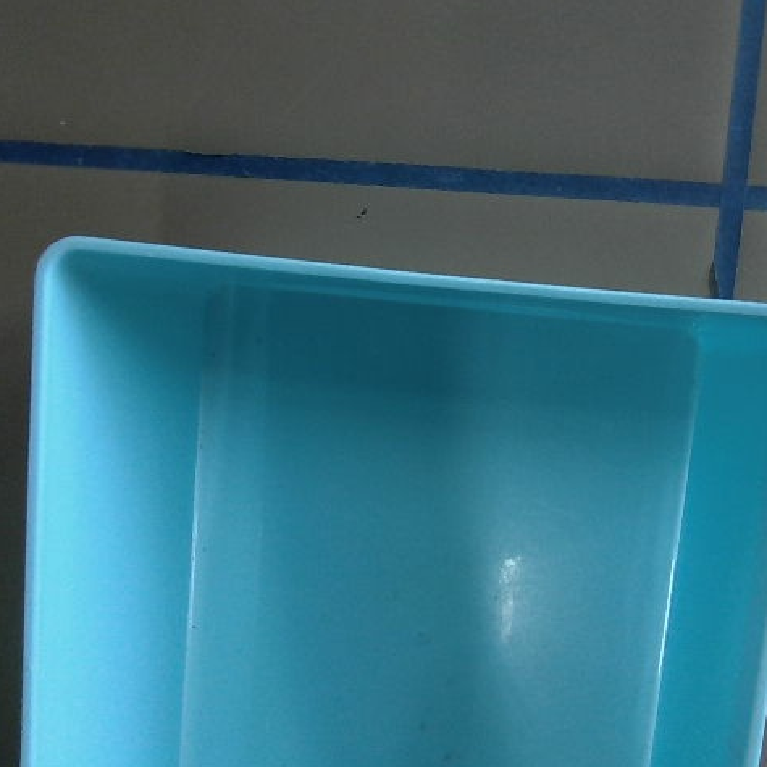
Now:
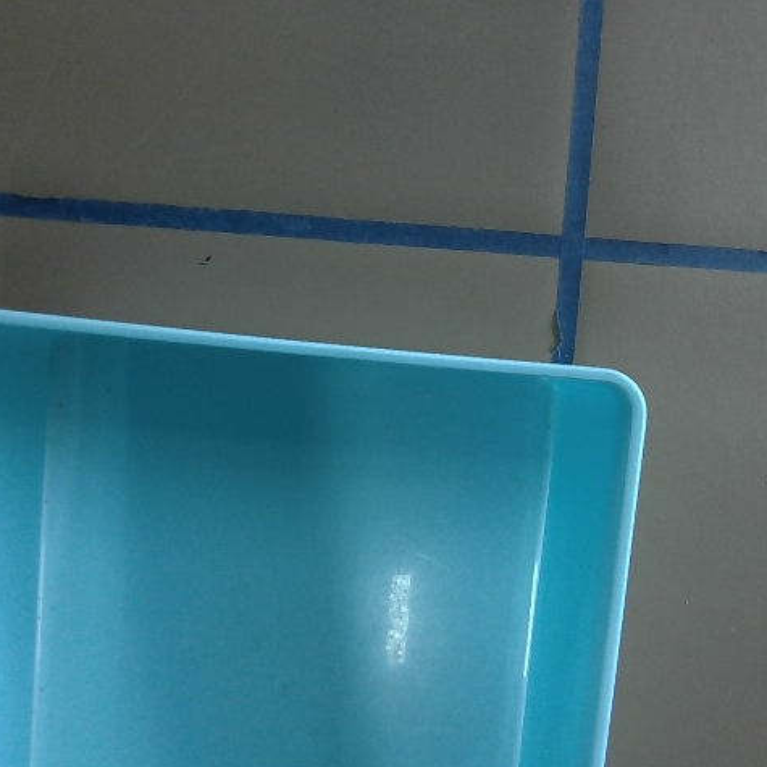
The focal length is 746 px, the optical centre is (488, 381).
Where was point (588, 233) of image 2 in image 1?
[751, 181]
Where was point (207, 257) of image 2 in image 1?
[363, 210]
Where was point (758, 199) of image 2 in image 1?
out of view
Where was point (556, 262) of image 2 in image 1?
[715, 212]
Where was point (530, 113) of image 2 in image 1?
[692, 55]
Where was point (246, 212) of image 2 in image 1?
[401, 164]
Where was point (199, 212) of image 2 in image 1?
[356, 165]
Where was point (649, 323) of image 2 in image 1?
out of view
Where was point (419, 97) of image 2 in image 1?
[575, 43]
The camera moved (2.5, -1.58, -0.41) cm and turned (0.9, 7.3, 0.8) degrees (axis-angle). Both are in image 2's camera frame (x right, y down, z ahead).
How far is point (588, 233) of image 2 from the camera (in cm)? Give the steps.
Same point in image 1: (751, 181)
Lens distortion: small
With the camera's turn undone = (751, 181) rotated by (-0.9, -7.3, -0.8) degrees = (645, 197)
Parallax in x = 645 - 588 = 57 px
Pixels from centre = 645 - 488 = 157 px
Depth = (focal length * move right - pixels from centre * move ahead) / parallax = (746 * 2.5 - 157 * (-0.41)) / 57 = (1865 - (-64.37)) / 57 = 1929.37 / 57 = 33.8 cm
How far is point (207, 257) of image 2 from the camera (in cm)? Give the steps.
Same point in image 1: (363, 210)
Lens distortion: small
With the camera's turn undone = (363, 210) rotated by (-0.9, -7.3, -0.8) degrees = (261, 220)
Parallax in x = 261 - 207 = 54 px
Pixels from centre = 261 - 488 = -227 px
Depth = (focal length * move right - pixels from centre * move ahead) / parallax = (746 * 2.5 - (-227) * (-0.41)) / 54 = (1865 - 93.07) / 54 = 1771.93 / 54 = 32.8 cm
